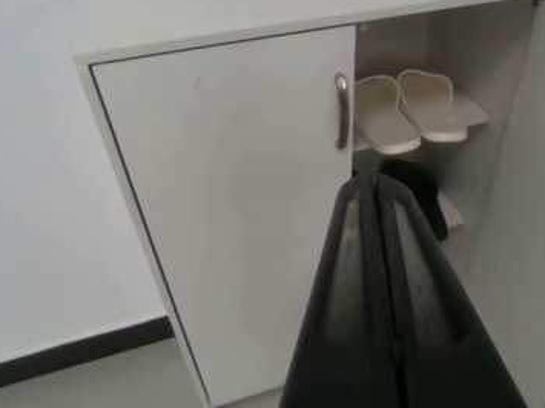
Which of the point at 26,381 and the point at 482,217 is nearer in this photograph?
the point at 482,217

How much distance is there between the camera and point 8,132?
2.359 ft

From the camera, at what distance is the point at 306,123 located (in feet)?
1.663

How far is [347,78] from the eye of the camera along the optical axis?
482 mm

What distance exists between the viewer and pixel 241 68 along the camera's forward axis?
17.74 inches

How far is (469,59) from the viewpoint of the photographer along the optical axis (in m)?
0.686

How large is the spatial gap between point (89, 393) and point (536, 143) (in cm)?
88.5

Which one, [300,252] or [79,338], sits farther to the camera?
[79,338]

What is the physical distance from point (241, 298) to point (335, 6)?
1.203 ft

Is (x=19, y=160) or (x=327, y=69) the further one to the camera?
(x=19, y=160)

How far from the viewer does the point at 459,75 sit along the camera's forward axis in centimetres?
71.8

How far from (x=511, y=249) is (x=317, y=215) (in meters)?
0.308

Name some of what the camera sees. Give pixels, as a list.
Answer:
- black slippers (424,187)

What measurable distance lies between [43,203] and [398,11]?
59.7 cm

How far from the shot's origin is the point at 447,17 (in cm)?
71.4

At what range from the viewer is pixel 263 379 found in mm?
785

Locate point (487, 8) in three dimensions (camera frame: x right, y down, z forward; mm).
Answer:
(273, -249, 613)

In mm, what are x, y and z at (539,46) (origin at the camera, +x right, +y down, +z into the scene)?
(301, -178, 537)
